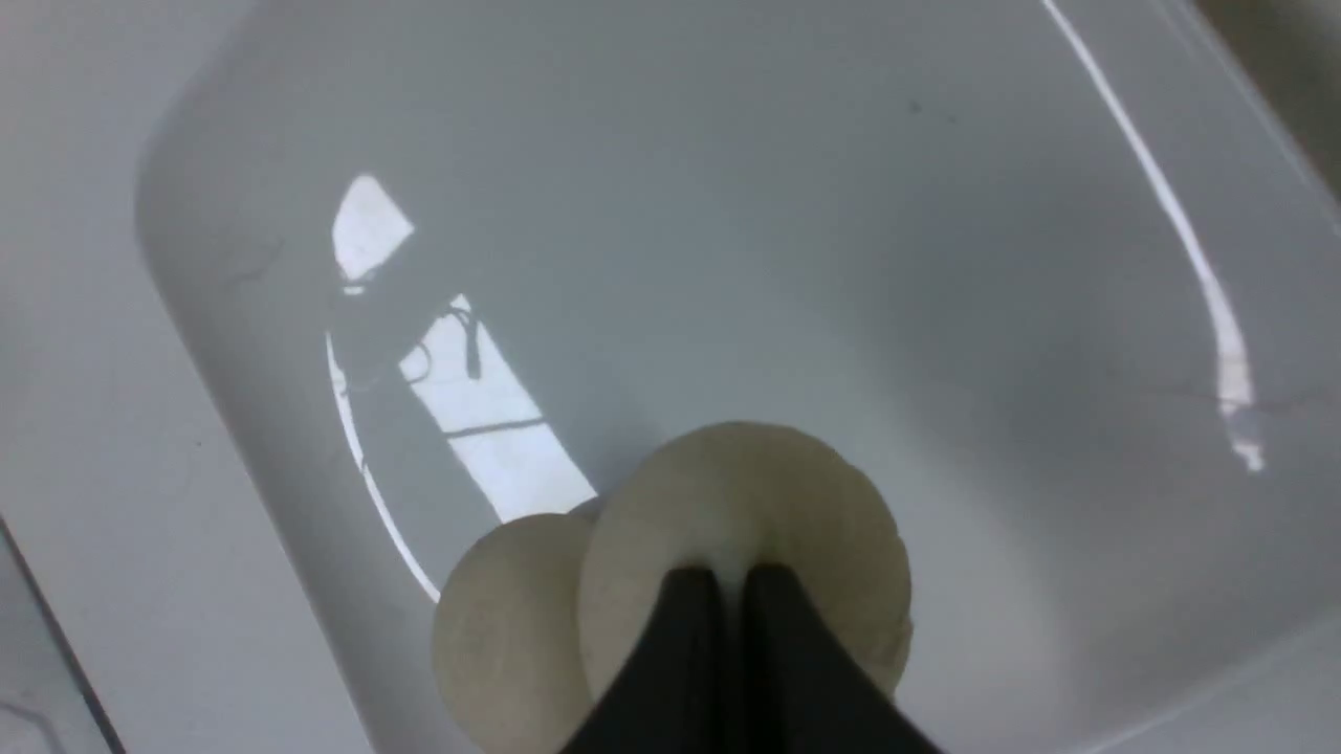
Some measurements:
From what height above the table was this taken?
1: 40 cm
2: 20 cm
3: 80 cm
2: 20 cm

